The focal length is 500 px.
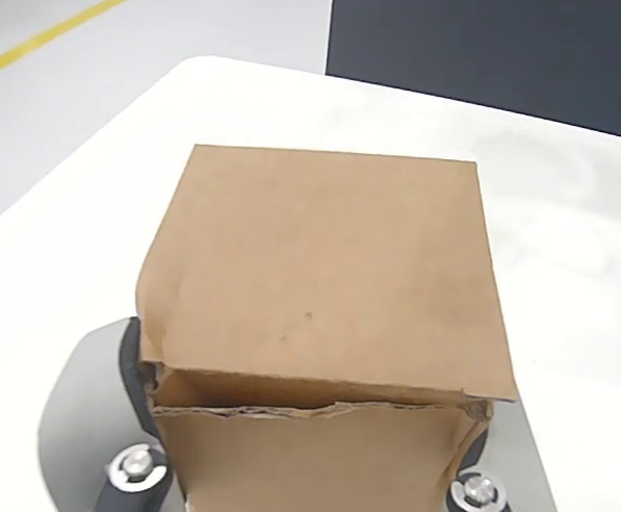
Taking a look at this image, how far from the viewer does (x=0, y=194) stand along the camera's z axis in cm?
149.7

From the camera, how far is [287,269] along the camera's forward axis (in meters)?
0.114

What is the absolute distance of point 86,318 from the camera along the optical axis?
0.284m

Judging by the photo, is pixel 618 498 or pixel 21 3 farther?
pixel 21 3

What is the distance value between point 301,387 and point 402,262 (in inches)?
1.52

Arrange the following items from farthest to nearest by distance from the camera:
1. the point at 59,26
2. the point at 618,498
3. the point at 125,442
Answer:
1. the point at 59,26
2. the point at 618,498
3. the point at 125,442

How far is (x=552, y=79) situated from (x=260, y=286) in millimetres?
1069

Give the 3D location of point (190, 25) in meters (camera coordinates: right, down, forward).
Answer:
(-0.575, -1.090, 2.636)

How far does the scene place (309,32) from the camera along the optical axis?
2.669 metres

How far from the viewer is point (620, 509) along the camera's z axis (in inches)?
8.41

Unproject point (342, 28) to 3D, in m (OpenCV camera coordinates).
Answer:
(0.063, -0.439, 1.082)

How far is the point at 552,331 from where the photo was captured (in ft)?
0.987

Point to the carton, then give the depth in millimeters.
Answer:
(329, 282), 111 millimeters

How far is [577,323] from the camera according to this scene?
308mm

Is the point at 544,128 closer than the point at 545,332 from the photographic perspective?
No

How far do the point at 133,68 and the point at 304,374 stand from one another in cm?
237.8

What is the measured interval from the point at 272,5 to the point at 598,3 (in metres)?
2.308

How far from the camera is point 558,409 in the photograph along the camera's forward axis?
0.257 metres
